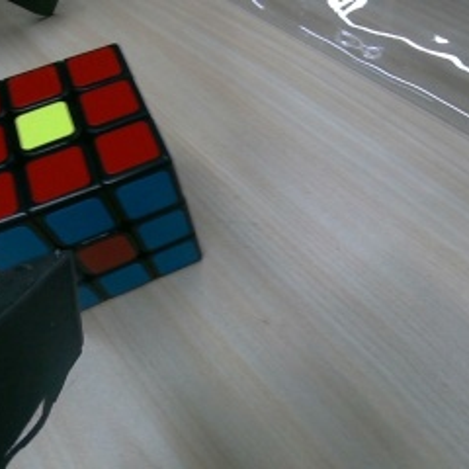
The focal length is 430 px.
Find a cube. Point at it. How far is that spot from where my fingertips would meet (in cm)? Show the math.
Where the fingertips would meet: pixel (279, 259), depth ≈ 11.2 cm
Cube: pixel (61, 167), depth ≈ 11.1 cm
Forward = object depth - fingertip depth = 11.1 - 11.2 = -0.1 cm
Right of the fingertips ≈ -5.7 cm
Down from the fingertips ≈ -2.4 cm
Distance = √(forward² + right² + down²) = √((-0.1)² + (-5.7)² + (-2.4)²) = 6.2 cm
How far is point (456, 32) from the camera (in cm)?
21.2
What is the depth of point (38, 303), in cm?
6.9
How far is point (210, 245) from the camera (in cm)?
16.1
